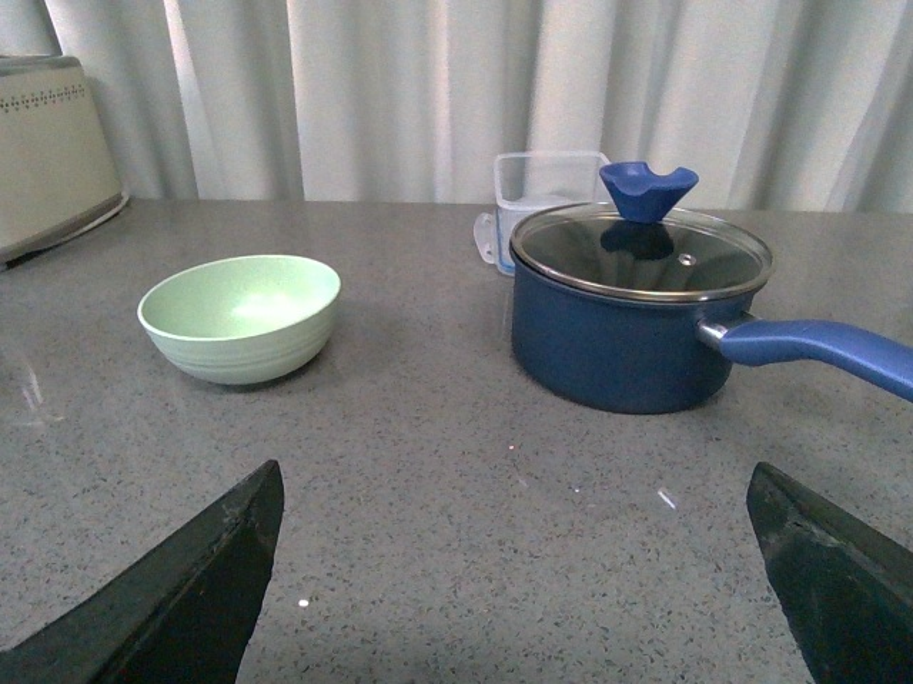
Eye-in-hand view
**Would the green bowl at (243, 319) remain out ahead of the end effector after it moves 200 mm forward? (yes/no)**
Yes

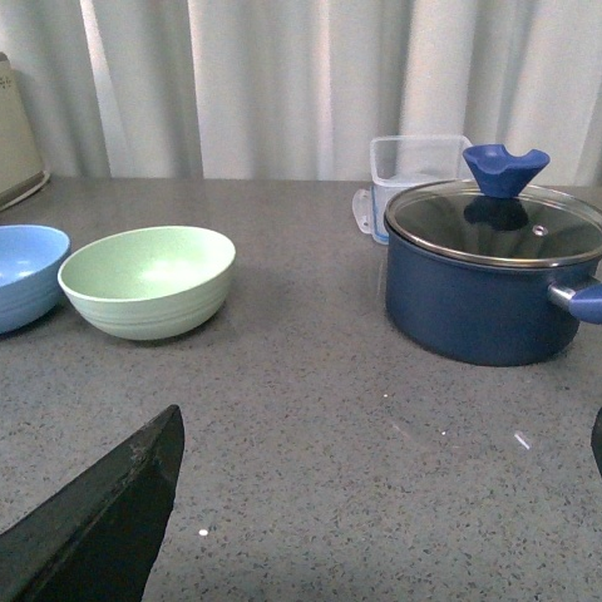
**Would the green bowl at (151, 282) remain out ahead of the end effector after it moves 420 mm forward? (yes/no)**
No

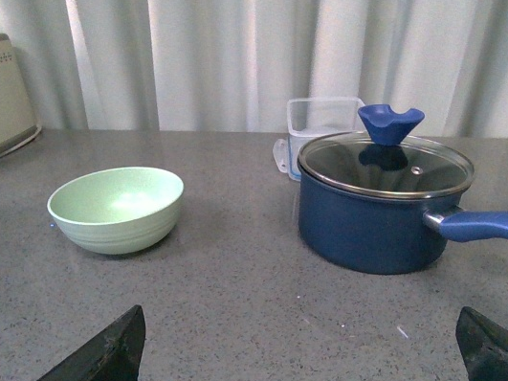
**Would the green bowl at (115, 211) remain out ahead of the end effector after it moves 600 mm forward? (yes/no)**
No

